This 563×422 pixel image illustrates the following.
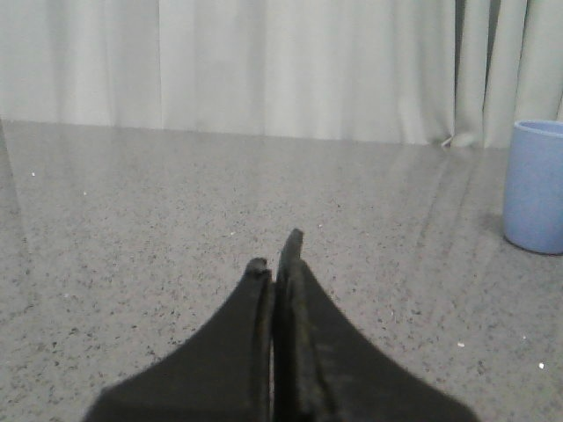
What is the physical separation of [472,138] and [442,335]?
604mm

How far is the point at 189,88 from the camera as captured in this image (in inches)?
29.77

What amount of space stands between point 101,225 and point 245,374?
1.207 ft

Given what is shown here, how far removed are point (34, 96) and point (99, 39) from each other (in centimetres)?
16.3

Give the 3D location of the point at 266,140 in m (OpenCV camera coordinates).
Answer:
(-0.027, -0.090, 0.758)

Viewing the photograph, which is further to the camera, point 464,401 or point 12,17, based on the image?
point 12,17

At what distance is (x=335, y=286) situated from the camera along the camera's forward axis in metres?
0.32

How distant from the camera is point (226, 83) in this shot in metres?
0.76

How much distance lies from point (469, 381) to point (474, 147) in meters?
0.64

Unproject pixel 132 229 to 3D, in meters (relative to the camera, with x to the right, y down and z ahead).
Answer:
(-0.134, 0.034, 0.388)

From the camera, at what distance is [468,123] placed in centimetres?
77.6

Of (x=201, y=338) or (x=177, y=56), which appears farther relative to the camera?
(x=177, y=56)

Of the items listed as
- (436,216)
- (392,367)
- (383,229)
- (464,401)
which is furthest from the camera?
(436,216)

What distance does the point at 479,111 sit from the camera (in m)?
0.77

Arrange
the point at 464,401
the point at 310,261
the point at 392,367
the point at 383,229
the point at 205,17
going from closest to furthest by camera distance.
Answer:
the point at 392,367 < the point at 464,401 < the point at 310,261 < the point at 383,229 < the point at 205,17

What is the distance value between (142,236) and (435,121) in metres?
0.59

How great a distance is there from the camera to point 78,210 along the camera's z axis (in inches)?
16.64

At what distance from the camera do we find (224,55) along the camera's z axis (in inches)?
29.00

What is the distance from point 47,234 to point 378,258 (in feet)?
0.93

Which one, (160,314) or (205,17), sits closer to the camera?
(160,314)

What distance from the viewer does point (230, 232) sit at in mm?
393

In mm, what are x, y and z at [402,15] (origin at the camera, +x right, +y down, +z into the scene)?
(196, -287, 708)

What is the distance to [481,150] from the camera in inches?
30.11
